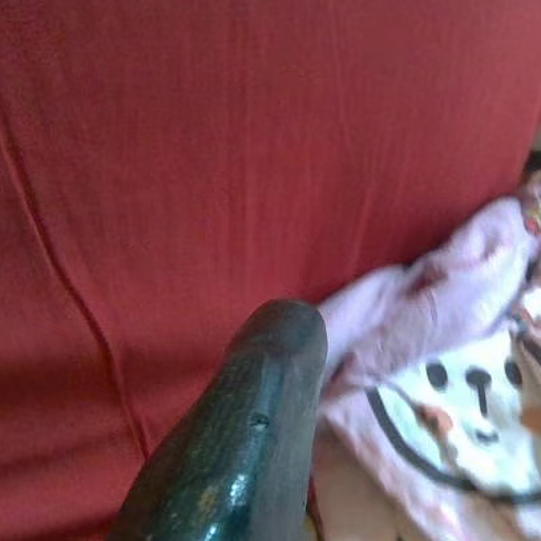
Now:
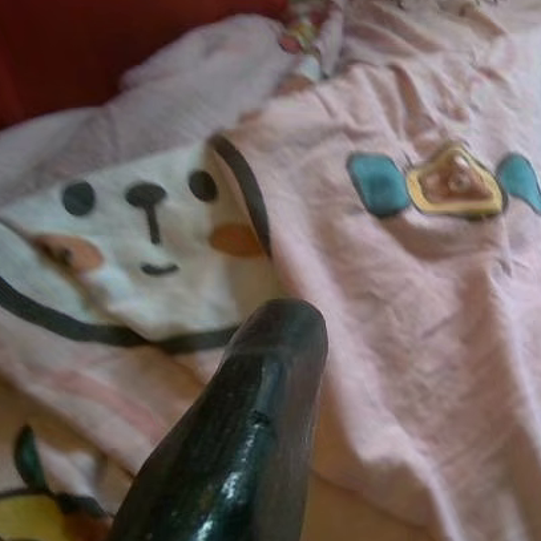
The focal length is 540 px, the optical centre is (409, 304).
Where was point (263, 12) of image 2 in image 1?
[508, 195]
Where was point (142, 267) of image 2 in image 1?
[476, 434]
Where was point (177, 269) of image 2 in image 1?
[498, 438]
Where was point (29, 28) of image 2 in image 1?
[384, 229]
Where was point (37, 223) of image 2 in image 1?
[417, 394]
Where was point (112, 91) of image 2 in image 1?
[408, 261]
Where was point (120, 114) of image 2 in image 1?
[438, 298]
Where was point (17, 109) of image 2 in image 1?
[357, 277]
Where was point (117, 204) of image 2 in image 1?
[460, 382]
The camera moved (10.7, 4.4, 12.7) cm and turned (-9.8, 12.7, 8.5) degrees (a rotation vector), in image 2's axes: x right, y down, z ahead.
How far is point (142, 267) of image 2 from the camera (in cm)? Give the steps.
Same point in image 1: (476, 434)
Lens distortion: small
With the camera's turn undone = (476, 434) rotated by (9.8, -12.7, -8.5) degrees = (367, 337)
Disparity in x = 367 - 142 = 225 px
Pixels from centre = 367 - 409 = -42 px
Depth = (focal length * move right - pixels from centre * move ahead) / disparity = (540 * 10.7 - (-42) * 12.7) / 225 = (5778 - (-533.4)) / 225 = 6311.4 / 225 = 28.1 cm
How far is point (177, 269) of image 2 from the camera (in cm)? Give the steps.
Same point in image 1: (498, 438)
Lens distortion: small
With the camera's turn undone = (498, 438) rotated by (9.8, -12.7, -8.5) degrees = (388, 337)
Disparity in x = 388 - 177 = 211 px
Pixels from centre = 388 - 409 = -21 px
Depth = (focal length * move right - pixels from centre * move ahead) / disparity = (540 * 10.7 - (-21) * 12.7) / 211 = (5778 - (-266.7)) / 211 = 6044.7 / 211 = 28.6 cm
